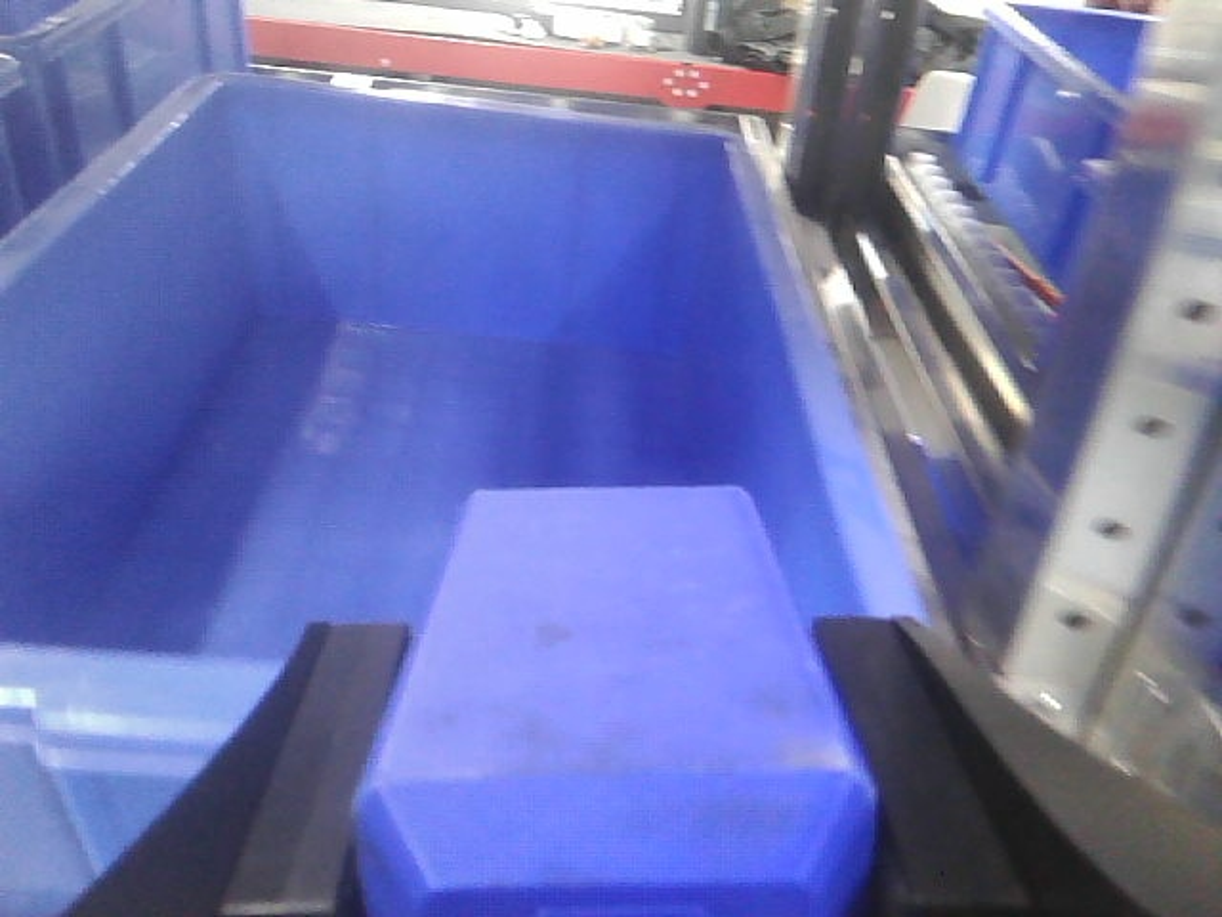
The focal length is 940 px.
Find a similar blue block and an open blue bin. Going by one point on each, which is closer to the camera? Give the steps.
Similar blue block: at (611, 652), depth ~ 8.8 cm
Open blue bin: at (174, 383), depth ~ 54.8 cm
Comparison: 8.8 < 54.8
Closer to the camera: similar blue block
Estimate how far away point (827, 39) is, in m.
0.927
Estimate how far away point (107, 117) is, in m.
0.740
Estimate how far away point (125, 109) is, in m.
0.772
